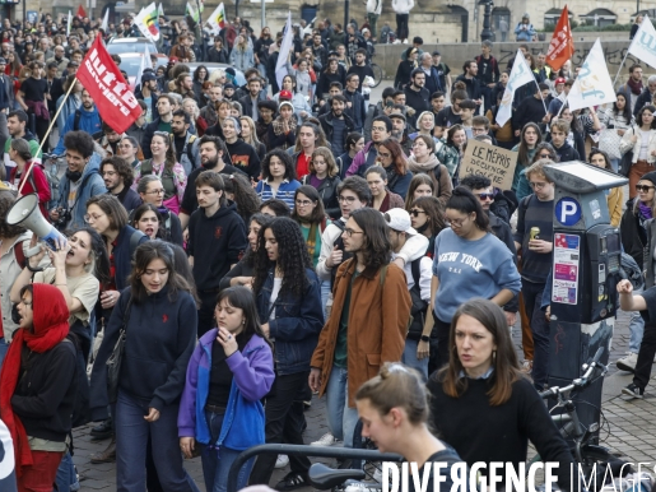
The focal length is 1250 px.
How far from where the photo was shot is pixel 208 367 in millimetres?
6549

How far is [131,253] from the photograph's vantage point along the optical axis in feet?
26.6

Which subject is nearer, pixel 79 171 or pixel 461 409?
pixel 461 409

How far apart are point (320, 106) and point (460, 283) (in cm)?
1216

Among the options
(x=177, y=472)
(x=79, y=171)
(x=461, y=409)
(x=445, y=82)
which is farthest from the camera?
(x=445, y=82)

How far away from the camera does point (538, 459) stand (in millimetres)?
5427

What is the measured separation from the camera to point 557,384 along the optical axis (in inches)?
289

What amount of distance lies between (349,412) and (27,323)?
1.96 meters

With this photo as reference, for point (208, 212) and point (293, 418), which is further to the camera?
point (208, 212)

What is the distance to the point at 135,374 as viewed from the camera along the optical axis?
6.72m

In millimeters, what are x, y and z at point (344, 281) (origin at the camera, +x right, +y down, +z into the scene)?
(96, 203, 7226)

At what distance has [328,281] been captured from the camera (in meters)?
9.08

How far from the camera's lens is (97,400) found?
687 centimetres

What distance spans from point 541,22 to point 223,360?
170ft

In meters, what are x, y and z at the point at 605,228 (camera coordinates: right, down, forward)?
(1.60, -0.10, 7.18)

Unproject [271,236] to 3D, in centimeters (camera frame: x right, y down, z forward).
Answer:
(-33, -6, 744)

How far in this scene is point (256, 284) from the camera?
759 cm

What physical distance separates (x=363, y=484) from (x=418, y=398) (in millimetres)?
847

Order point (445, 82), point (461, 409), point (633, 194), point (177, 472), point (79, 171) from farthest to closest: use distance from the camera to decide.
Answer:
1. point (445, 82)
2. point (633, 194)
3. point (79, 171)
4. point (177, 472)
5. point (461, 409)

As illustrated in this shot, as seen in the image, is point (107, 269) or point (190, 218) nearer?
point (107, 269)

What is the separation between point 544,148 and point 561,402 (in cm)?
502

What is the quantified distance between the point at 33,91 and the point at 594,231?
14.7 m

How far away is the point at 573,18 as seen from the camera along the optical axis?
55847 millimetres
